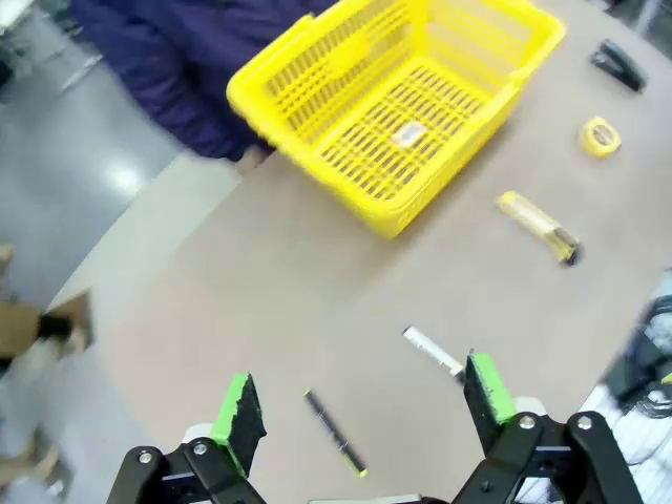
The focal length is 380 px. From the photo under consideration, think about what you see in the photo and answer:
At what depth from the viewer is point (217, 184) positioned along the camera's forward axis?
5.469 feet

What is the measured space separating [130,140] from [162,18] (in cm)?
172.0

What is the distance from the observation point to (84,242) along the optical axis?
173.4 cm

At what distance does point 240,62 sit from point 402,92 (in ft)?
0.89

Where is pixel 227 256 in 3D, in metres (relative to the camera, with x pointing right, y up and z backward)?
(-0.158, -0.002, -0.553)

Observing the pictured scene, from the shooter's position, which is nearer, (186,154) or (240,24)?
(240,24)

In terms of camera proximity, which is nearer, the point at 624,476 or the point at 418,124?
the point at 624,476

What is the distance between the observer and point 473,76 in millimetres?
529

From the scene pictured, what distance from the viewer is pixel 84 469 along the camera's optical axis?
1336 mm

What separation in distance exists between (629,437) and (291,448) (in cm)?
60.2

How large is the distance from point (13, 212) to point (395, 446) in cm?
281.7

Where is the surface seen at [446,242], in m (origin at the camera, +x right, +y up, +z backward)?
(0.154, 0.018, -0.504)

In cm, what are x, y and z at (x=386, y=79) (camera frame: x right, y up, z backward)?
(8.7, 28.5, -56.8)

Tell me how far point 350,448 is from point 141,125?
6.911 feet

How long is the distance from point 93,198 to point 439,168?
207.2 centimetres

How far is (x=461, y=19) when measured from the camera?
1.499 feet

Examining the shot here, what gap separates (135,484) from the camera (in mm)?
77

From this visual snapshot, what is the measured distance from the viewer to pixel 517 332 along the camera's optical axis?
1.487 ft

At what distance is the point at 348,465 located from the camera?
1.441 feet

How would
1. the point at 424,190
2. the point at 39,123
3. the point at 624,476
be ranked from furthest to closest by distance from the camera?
the point at 39,123 > the point at 424,190 > the point at 624,476

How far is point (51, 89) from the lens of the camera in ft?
7.59

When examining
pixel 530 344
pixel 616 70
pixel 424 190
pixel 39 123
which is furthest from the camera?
pixel 39 123

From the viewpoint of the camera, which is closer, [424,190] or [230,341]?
[424,190]
